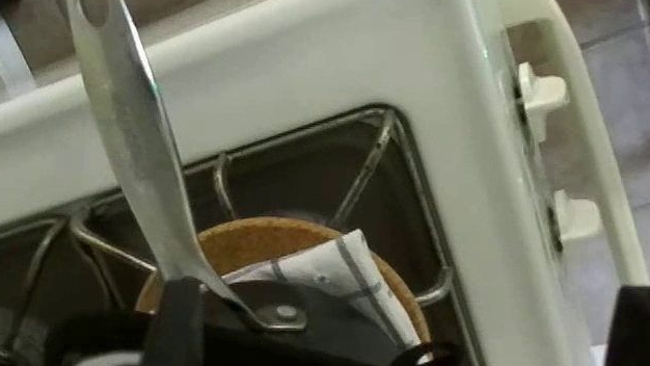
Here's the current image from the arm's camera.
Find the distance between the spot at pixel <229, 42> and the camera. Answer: Around 42.5 cm.
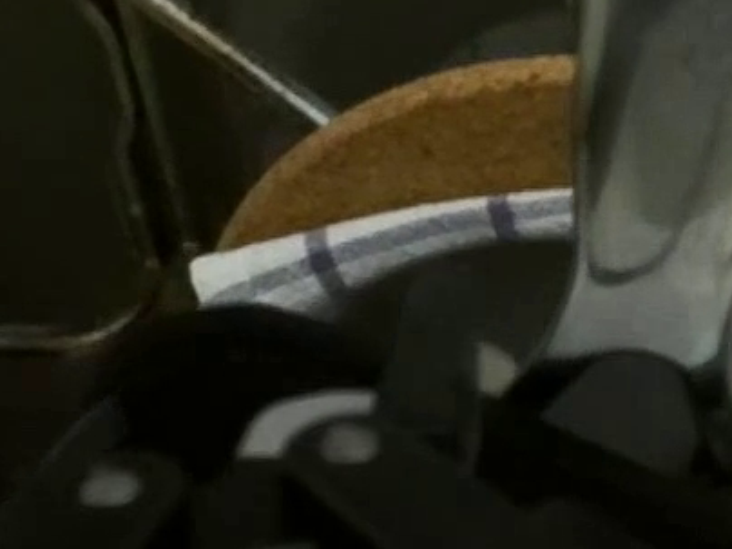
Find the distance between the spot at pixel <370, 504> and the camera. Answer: Around 10.9 cm.
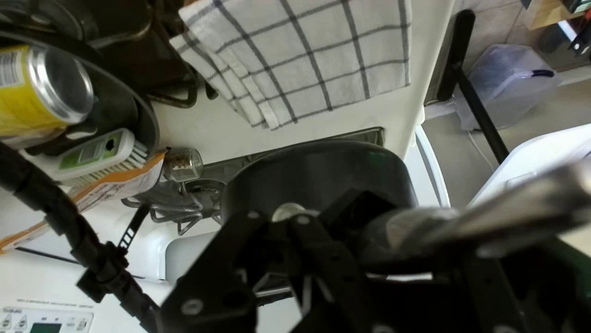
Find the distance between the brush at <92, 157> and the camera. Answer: Around 31.8 cm.
